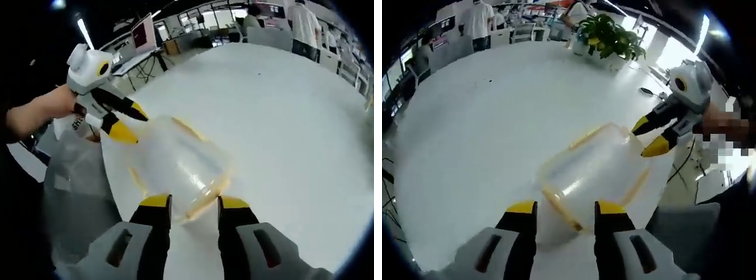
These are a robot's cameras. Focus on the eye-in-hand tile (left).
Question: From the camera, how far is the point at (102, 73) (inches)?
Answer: 5.5 inches.

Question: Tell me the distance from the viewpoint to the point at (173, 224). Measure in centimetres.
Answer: 17.2 centimetres.

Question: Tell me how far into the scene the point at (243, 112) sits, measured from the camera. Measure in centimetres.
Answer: 27.4 centimetres.

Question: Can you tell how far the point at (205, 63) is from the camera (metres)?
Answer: 0.552 metres.

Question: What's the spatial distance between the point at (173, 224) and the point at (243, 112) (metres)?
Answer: 0.279 metres.

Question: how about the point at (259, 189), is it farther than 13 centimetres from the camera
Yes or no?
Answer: Yes.

